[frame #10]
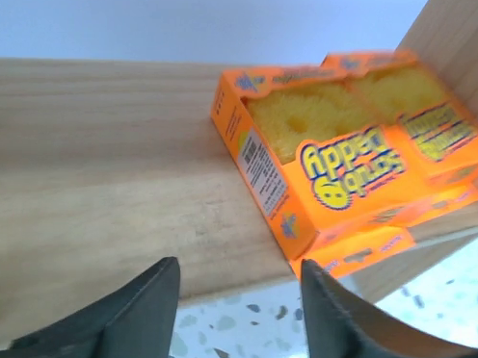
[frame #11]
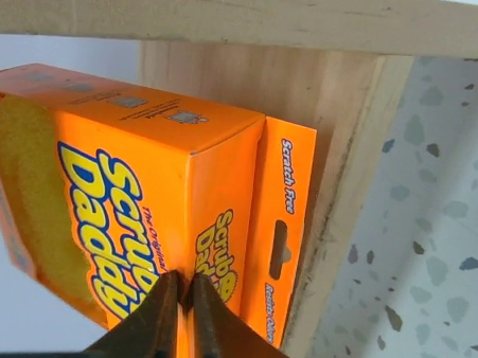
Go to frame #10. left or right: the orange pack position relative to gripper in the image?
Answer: right
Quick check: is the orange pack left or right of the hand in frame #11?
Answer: left
